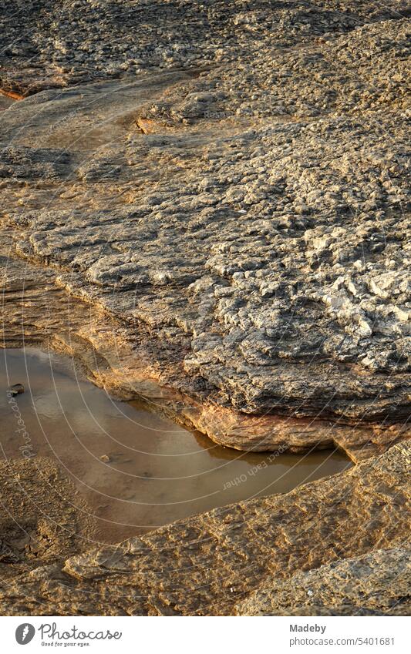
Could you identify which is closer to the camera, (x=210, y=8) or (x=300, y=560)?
(x=300, y=560)

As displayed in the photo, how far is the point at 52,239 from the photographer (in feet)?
34.1

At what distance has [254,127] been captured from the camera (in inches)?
512

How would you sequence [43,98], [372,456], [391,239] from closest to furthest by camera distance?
[372,456]
[391,239]
[43,98]

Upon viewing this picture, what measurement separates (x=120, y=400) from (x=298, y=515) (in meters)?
2.77

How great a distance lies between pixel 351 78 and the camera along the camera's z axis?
1375 centimetres

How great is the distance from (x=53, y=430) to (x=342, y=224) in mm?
4728

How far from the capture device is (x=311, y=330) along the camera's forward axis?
26.8ft

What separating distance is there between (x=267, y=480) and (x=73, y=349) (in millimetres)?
3132

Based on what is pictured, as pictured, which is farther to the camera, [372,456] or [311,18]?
[311,18]

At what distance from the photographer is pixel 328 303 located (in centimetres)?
842

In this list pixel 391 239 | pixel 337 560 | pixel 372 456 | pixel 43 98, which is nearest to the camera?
pixel 337 560

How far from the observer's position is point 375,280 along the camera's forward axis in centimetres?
860

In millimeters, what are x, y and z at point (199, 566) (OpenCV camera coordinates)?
(-50, 1945, 5949)

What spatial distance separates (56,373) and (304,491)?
3591 millimetres

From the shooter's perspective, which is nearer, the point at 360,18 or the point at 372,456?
the point at 372,456

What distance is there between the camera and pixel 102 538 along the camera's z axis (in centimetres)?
652

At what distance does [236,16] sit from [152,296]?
406 inches

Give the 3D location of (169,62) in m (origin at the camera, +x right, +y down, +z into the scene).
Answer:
(-0.80, -5.82, 16.12)

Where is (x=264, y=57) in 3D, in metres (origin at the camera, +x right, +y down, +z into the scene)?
(1.22, -5.63, 15.31)

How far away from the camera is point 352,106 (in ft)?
42.8

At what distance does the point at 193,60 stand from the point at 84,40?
2635 mm

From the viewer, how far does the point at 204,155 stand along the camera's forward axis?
1205 cm
